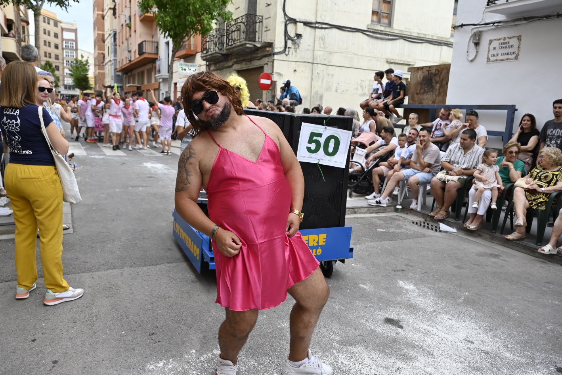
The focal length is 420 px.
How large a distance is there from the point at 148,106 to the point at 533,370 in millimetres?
13659

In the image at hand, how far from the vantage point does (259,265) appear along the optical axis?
218 cm

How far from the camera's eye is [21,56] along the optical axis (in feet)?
17.6

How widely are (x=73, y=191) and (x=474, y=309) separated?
3559 millimetres

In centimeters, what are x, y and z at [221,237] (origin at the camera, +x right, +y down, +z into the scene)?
(-30, 25, 213)

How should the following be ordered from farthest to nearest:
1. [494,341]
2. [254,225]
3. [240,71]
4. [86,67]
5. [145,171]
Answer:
[86,67] > [240,71] > [145,171] > [494,341] > [254,225]

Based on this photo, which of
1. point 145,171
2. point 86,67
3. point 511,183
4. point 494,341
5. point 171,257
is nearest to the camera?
point 494,341

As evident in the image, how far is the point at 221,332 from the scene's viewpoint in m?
2.40

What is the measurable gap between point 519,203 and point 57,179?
18.5ft

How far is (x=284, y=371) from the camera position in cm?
263

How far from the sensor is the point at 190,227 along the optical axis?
422 centimetres

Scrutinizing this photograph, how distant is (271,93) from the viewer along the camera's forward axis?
1825 centimetres

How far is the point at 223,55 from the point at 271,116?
62.9 ft

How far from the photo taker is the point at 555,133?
7427 millimetres

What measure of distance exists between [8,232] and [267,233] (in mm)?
4251

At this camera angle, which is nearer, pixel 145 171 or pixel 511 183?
pixel 511 183

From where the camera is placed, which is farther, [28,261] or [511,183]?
[511,183]

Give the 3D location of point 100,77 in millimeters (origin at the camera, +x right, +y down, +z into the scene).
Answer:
(-31170, -19015, 72114)

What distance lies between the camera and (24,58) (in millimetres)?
5115

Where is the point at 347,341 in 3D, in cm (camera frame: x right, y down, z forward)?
(48, 112, 308)

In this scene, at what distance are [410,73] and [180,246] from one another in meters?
9.63

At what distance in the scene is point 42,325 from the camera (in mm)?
3056

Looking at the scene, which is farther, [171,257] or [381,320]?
[171,257]
